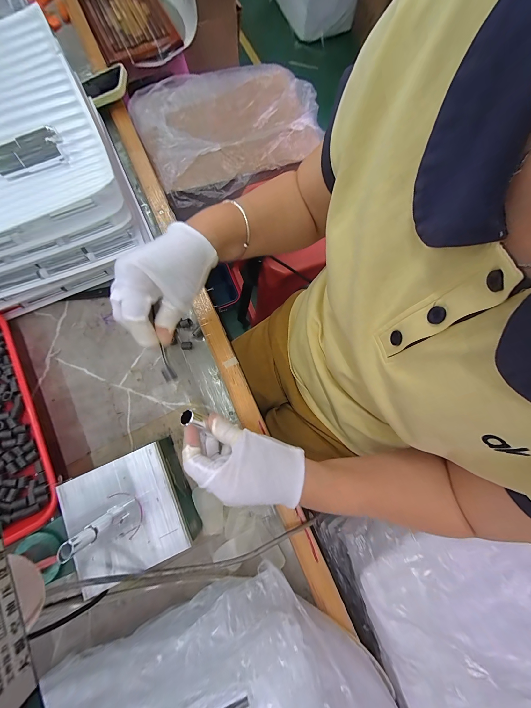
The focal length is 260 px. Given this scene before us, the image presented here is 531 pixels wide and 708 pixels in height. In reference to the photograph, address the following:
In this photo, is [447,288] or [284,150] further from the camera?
[284,150]

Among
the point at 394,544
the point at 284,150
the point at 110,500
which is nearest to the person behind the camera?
the point at 110,500

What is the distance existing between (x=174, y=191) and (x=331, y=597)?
892 millimetres

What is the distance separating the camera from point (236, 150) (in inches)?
28.66

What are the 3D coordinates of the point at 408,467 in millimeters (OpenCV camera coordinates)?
(151, 120, 270)

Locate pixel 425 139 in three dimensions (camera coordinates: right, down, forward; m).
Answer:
(0.101, -0.136, 0.162)

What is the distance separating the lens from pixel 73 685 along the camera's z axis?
22.3cm

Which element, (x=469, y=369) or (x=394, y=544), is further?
(x=394, y=544)

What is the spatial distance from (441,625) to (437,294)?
38.9cm

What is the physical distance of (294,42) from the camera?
156.3cm

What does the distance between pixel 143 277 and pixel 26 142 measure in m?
0.303

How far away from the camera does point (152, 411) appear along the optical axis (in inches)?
14.18

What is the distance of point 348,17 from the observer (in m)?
1.512

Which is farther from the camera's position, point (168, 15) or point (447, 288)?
point (168, 15)

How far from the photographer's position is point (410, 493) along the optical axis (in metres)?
0.262

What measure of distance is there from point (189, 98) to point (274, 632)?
1.170m

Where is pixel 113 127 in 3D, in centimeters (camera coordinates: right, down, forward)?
(-28.8, -43.2, 48.5)

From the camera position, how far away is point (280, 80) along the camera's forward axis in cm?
80.0

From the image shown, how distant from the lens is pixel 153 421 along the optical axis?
356 mm

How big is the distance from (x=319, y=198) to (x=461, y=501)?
1.246 feet

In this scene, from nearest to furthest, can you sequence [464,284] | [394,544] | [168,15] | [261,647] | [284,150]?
[464,284] → [261,647] → [394,544] → [284,150] → [168,15]

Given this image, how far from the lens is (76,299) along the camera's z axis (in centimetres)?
39.6

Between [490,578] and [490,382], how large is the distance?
0.343m
